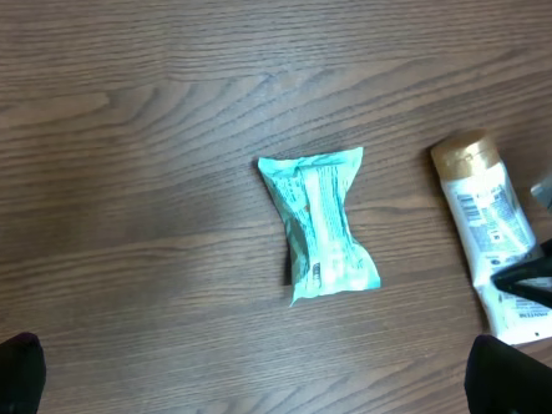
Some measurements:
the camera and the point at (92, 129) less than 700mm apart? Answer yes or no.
yes
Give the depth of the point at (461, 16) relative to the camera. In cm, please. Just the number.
36.7
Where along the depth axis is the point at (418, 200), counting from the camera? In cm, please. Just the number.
38.2
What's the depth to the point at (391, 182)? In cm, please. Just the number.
37.4
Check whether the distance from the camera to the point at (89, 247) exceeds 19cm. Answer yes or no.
yes
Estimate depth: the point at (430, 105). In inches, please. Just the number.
14.6
